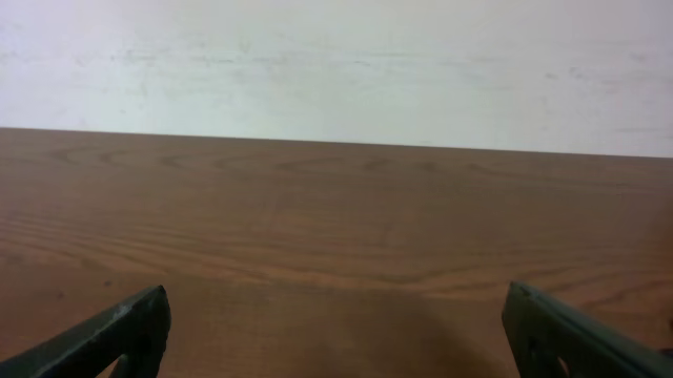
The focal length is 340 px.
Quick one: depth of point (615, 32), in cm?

About 48.8 cm from the camera.

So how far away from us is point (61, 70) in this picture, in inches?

The camera is 23.8 in from point (61, 70).

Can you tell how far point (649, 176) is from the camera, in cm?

The camera is 51.6 cm from point (649, 176).

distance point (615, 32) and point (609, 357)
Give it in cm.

Best guess: 61.4 cm.

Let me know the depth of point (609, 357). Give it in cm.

Maybe 6.0 cm.

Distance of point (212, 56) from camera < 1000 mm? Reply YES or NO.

YES

